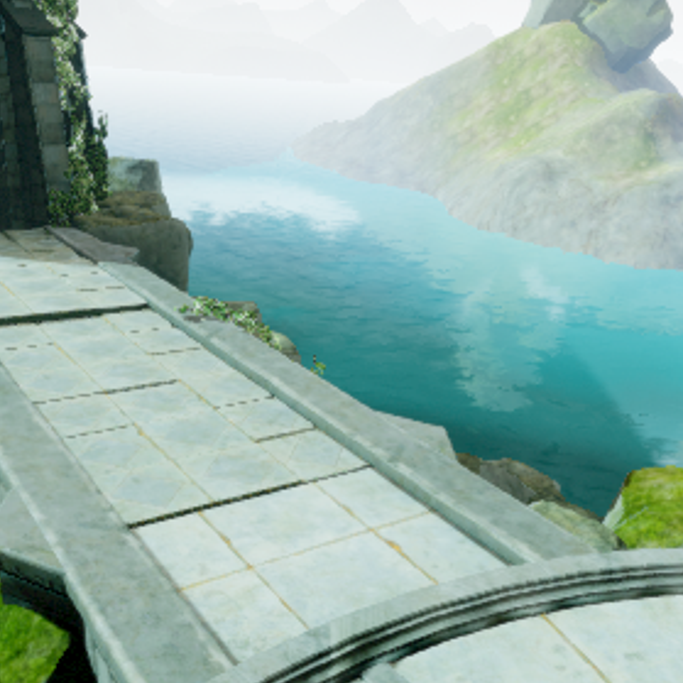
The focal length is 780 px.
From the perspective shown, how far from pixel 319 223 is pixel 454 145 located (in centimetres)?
1237

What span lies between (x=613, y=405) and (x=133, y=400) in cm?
3087

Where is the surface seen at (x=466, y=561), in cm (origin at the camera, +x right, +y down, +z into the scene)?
(112, 200, 687)

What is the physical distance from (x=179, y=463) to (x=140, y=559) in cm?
202

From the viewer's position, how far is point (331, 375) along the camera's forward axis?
141 ft

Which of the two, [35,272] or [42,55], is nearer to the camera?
[35,272]

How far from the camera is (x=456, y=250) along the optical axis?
167ft

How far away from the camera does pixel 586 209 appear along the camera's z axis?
46.8 meters

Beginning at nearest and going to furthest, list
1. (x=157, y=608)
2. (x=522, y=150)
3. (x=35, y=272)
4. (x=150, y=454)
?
(x=157, y=608), (x=150, y=454), (x=35, y=272), (x=522, y=150)

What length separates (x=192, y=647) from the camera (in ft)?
16.9

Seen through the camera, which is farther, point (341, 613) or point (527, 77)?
point (527, 77)

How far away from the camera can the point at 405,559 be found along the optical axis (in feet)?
22.4

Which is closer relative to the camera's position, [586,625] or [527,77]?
[586,625]

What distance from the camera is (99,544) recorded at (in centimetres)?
623

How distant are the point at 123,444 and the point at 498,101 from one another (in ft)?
205

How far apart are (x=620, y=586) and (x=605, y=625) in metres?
0.52

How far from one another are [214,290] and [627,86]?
122 ft

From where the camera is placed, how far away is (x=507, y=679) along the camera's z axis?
17.5ft

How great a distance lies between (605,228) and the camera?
45659mm

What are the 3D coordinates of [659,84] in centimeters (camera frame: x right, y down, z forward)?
(2628, -2070, 7011)

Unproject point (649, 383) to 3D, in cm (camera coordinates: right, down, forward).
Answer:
(1477, 220, 3831)

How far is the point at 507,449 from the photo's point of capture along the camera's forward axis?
3642 cm

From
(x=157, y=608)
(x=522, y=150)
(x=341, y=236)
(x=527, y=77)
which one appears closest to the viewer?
(x=157, y=608)
